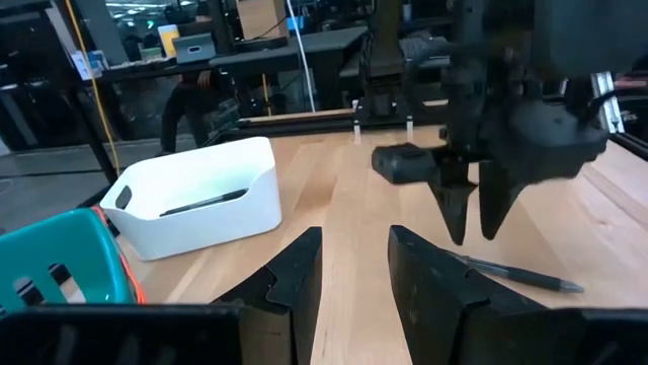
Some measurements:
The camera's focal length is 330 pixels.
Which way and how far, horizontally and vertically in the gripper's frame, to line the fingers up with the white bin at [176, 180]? left by 23.1 cm, then down by 10.0 cm
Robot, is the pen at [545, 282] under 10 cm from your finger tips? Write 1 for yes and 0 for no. 0
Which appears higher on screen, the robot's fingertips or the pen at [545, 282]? the robot's fingertips
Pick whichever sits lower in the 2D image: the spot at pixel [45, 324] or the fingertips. the spot at pixel [45, 324]
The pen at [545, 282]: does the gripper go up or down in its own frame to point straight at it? down
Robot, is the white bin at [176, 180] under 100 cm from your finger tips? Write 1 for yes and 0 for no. 1
